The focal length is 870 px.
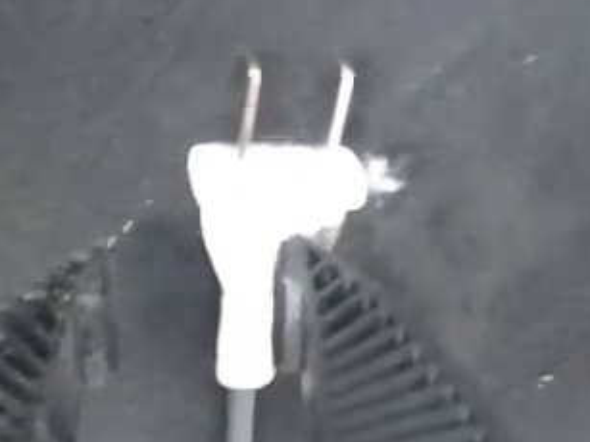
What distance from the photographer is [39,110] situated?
0.112 m

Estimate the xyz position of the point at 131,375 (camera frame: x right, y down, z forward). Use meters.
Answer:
(-0.025, 0.023, 0.132)

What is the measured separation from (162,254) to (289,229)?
1.8 centimetres

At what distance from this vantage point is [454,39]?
0.378 ft

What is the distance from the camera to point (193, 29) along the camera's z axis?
11.0 centimetres

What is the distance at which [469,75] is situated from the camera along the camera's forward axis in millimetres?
118

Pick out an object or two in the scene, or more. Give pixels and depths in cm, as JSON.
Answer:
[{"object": "two-prong plug", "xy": [268, 212], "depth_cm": 12.2}]

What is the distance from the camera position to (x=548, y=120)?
0.401ft

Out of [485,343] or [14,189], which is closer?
[14,189]

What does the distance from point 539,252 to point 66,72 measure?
7.1 cm

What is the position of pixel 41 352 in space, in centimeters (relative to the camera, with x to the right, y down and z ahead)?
(-3.0, 1.6, 10.2)

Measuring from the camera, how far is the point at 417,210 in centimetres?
12.6

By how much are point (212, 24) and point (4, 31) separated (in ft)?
0.088

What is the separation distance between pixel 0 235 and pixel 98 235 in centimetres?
1.4

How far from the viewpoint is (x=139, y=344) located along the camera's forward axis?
13.0 centimetres

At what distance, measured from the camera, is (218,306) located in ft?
0.417

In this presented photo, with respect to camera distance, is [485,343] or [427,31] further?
[485,343]
